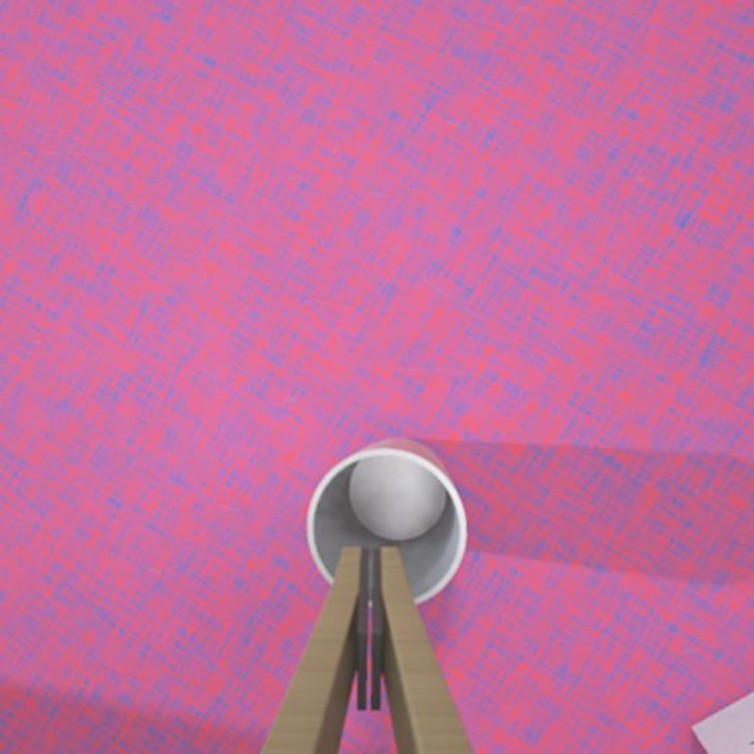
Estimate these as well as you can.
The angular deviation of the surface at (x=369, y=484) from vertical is 90 deg.
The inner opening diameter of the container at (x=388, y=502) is 0.044m.
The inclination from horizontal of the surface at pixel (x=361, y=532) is 85 deg.
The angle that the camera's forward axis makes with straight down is 6 deg.
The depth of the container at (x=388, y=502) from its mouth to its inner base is 0.056m.
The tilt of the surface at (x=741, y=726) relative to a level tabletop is 90 deg.
